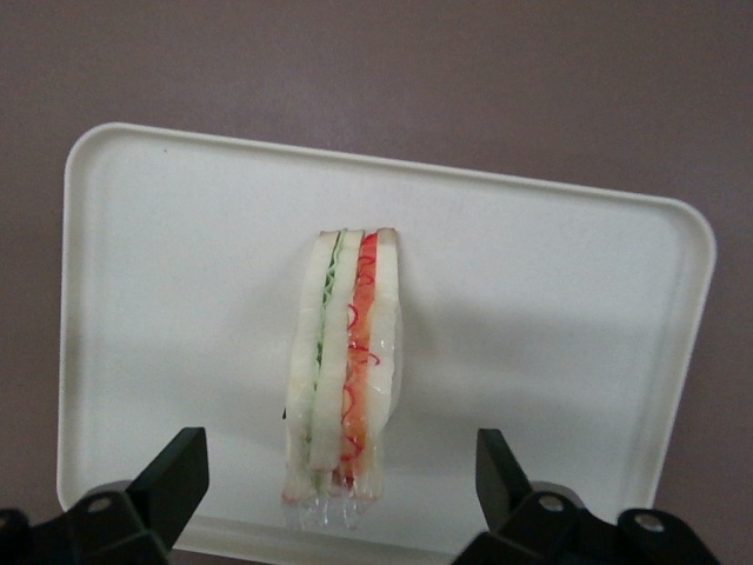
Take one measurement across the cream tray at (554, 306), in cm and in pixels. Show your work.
Physical span ≈ 38.5 cm
Edge pixels: (61, 325), (677, 408)
Span in the image = √((677 − 61)² + (408 − 325)²) = 622 px
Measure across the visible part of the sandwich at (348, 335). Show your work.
Physical span ≈ 13.9 cm
Edge pixels: (333, 497), (358, 231)
Span in the image = √((358 − 333)² + (497 − 231)²) = 267 px
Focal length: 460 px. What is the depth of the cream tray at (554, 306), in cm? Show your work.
Depth = focal length × physical span ÷ span in the image = 460 × 38.5 ÷ 622 = 28.5 cm
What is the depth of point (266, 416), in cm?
29.5
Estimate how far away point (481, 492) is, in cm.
13.8
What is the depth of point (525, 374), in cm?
28.4
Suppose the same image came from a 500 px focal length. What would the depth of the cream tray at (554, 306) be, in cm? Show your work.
Depth = focal length × physical span ÷ span in the image = 500 × 38.5 ÷ 622 = 30.9 cm
